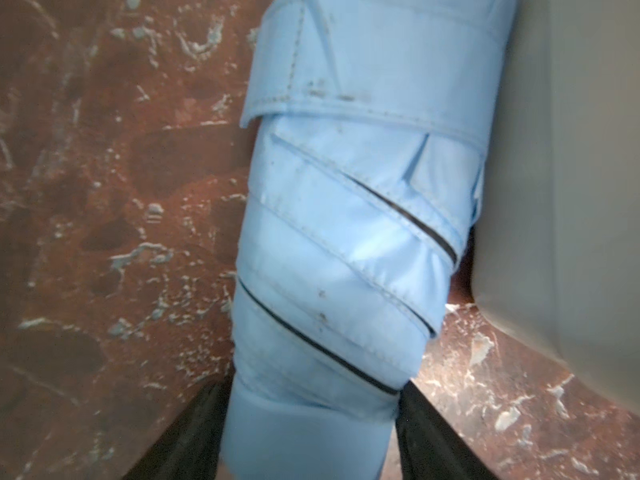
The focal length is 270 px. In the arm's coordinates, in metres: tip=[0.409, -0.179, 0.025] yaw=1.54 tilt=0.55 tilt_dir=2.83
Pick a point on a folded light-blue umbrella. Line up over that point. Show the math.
Folded light-blue umbrella: pixel (360, 208)
Spot straight below the gripper: (303, 380)
Offset right in the image ~ 0.007 m
Offset up in the image ~ 0.055 m
Image right, in the arm's axes = (cos(yaw), sin(yaw)) = (cos(1.54), sin(1.54)) = (0.031, 1.000)
Image up, in the arm's axes = (-sin(yaw), cos(yaw)) = (-1.000, 0.031)
Move = offset right * image right + offset up * image up = 0.007 * (0.031, 1.000) + 0.055 * (-1.000, 0.031) = (-0.055, 0.009) m
New position = tip + move = (0.409, -0.179) + (-0.055, 0.009) = (0.354, -0.170) m
Length of the move = sqrt((-0.055)**2 + 0.009**2) = 0.056 m
Lined up before the move (within 0.02 m)? 0.056 >= 0.02, so no
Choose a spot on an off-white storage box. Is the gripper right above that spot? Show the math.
Off-white storage box: pixel (588, 165)
Spot straight below the gripper: (303, 380)
Offset right in the image ~ 0.057 m
Offset up in the image ~ 0.064 m
Image right, in the arm's axes = (cos(yaw), sin(yaw)) = (cos(1.54), sin(1.54)) = (0.031, 1.000)
Image up, in the arm's axes = (-sin(yaw), cos(yaw)) = (-1.000, 0.031)
Move = offset right * image right + offset up * image up = 0.057 * (0.031, 1.000) + 0.064 * (-1.000, 0.031) = (-0.062, 0.059) m
New position = tip + move = (0.409, -0.179) + (-0.062, 0.059) = (0.347, -0.120) m
Length of the move = sqrt((-0.062)**2 + 0.059**2) = 0.086 m
Lined up (within 0.02 m)? 0.086 >= 0.02, so no
